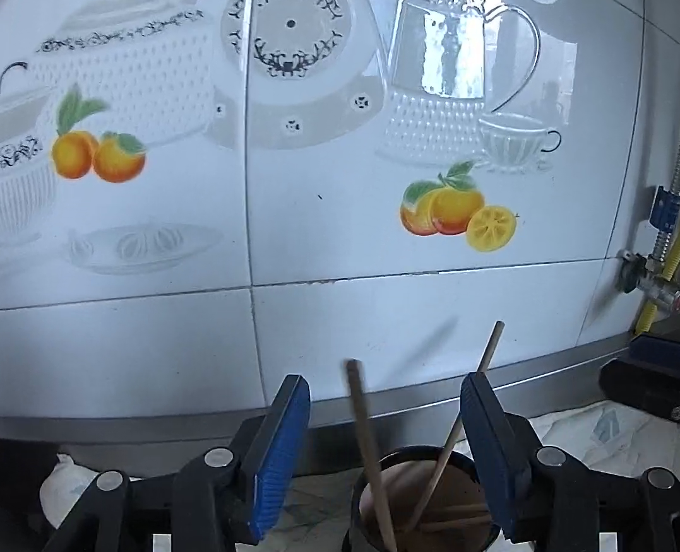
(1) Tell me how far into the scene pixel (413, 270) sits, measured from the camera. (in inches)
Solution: Estimated at 11.0 inches.
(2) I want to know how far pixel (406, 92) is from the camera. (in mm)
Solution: It's about 219 millimetres away.
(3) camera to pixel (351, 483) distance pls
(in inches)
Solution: I'd say 12.3 inches.
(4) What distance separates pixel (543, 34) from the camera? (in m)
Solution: Close to 0.215 metres.
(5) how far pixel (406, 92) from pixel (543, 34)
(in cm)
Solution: About 12.3 centimetres, straight-line.
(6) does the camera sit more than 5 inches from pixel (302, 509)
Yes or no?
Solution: Yes.
